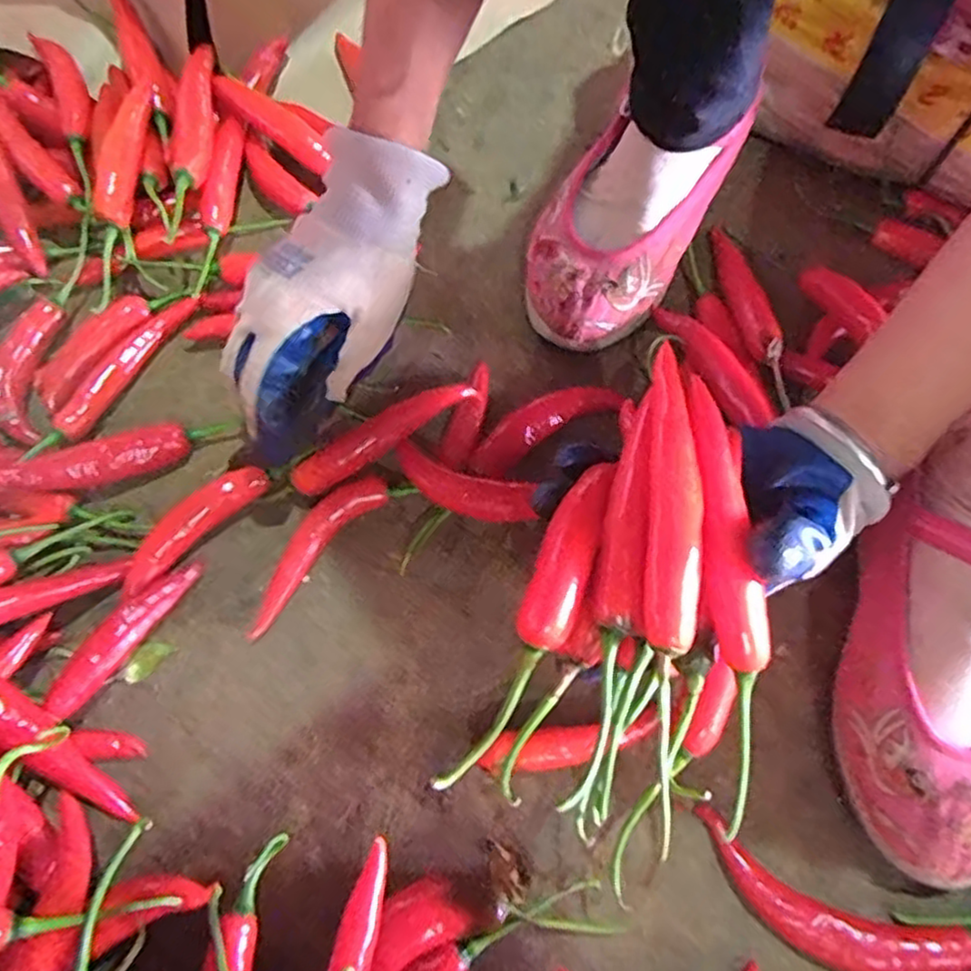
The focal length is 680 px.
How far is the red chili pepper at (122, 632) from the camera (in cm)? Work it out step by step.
Edges: (195, 562), (57, 719)
Actual size ≈ 11.3 cm
Size in the image = √((195 − 57)² + (719 − 562)²) = 209 px
Distance = focal length × actual size ÷ size in the image = 680 × 11.3 ÷ 209 = 36.8 cm
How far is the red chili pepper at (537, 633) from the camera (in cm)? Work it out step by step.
Edges: (605, 462), (458, 780)
Actual size ≈ 13.3 cm
Size in the image = √((605 − 458)² + (780 − 462)²) = 350 px
Distance = focal length × actual size ÷ size in the image = 680 × 13.3 ÷ 350 = 25.8 cm
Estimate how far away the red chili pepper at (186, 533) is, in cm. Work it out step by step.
Edges: (121, 589), (265, 472)
Actual size ≈ 10.6 cm
Size in the image = √((265 − 121)² + (589 − 472)²) = 186 px
Distance = focal length × actual size ÷ size in the image = 680 × 10.6 ÷ 186 = 38.8 cm
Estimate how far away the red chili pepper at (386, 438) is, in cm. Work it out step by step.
Edges: (295, 489), (465, 384)
Actual size ≈ 11.5 cm
Size in the image = √((465 − 295)² + (489 − 384)²) = 200 px
Distance = focal length × actual size ÷ size in the image = 680 × 11.5 ÷ 200 = 39.1 cm
